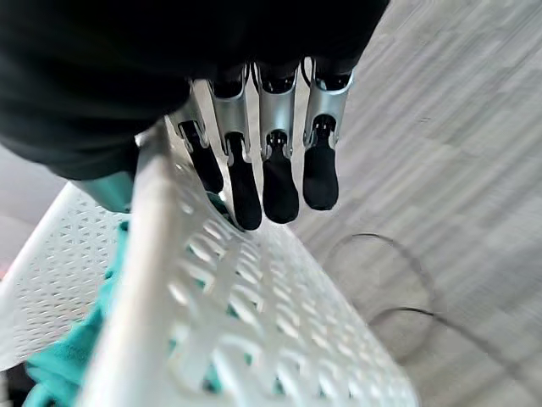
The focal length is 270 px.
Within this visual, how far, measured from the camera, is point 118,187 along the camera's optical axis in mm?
85

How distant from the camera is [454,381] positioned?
0.52 metres

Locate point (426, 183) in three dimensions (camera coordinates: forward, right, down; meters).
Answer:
(0.787, 0.494, -0.098)

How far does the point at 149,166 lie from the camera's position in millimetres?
80

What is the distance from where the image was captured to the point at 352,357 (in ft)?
0.46

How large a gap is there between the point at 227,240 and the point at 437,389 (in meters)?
0.67

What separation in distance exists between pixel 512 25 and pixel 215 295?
1.30 meters

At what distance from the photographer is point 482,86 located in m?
0.82

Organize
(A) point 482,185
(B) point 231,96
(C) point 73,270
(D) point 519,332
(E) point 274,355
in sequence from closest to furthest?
(E) point 274,355, (B) point 231,96, (C) point 73,270, (D) point 519,332, (A) point 482,185

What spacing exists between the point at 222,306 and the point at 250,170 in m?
0.07

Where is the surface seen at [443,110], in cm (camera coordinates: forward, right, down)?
(87.5, 60.7, -34.8)

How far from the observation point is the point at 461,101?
84.1 centimetres

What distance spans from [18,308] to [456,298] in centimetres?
74.8

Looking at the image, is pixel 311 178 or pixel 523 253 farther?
pixel 523 253

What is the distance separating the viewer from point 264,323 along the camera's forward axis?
7.8 centimetres

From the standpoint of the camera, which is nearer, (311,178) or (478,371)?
(311,178)

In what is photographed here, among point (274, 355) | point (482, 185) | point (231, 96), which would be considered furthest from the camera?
point (482, 185)

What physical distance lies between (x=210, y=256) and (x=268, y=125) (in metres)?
0.07

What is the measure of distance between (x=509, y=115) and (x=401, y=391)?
35.06 inches

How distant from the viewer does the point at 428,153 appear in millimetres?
837

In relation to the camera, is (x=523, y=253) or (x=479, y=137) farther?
(x=479, y=137)

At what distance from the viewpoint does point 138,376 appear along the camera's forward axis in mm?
44

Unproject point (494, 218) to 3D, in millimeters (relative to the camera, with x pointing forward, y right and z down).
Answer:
(615, 545, 4)
